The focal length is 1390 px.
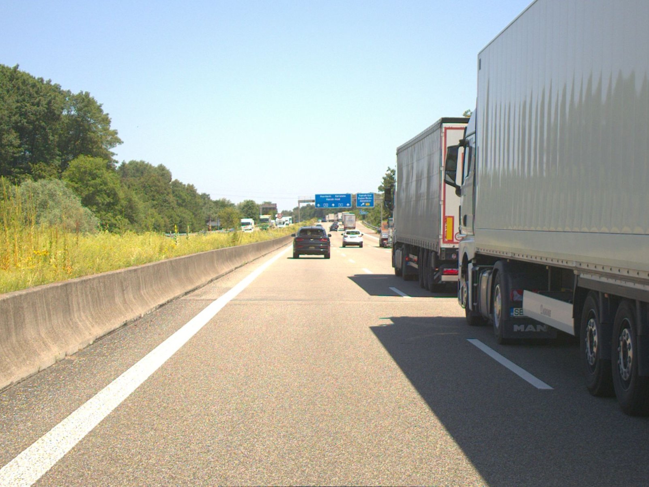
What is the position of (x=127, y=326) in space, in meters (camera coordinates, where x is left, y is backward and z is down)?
(2.85, -20.09, 1.19)

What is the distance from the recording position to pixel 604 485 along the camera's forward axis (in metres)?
8.32

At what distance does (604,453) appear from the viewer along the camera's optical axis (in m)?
9.51

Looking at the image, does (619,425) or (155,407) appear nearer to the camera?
(619,425)

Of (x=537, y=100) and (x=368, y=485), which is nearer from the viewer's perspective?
(x=368, y=485)

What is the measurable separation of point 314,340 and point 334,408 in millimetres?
6973

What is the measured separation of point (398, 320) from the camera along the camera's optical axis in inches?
898

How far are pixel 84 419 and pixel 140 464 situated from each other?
85.9 inches

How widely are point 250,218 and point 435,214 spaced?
2861 cm

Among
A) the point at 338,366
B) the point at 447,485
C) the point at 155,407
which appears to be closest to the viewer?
the point at 447,485

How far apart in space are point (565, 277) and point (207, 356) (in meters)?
4.35

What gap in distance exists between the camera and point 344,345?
18073mm

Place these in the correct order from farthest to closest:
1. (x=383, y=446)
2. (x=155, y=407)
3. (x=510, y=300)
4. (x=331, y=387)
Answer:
1. (x=510, y=300)
2. (x=331, y=387)
3. (x=155, y=407)
4. (x=383, y=446)

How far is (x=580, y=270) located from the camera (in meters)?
13.5

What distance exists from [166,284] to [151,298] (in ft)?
9.28

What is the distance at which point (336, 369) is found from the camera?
1499 cm

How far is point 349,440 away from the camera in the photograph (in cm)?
1008

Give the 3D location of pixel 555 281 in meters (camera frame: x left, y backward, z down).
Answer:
(-2.75, -16.51, 0.45)

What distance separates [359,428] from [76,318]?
721cm

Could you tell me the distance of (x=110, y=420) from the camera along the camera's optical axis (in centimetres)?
1096

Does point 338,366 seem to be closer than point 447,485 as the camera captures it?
No

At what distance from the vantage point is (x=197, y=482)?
830 centimetres

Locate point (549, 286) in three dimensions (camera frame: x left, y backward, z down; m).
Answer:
(-2.67, -16.47, 0.50)
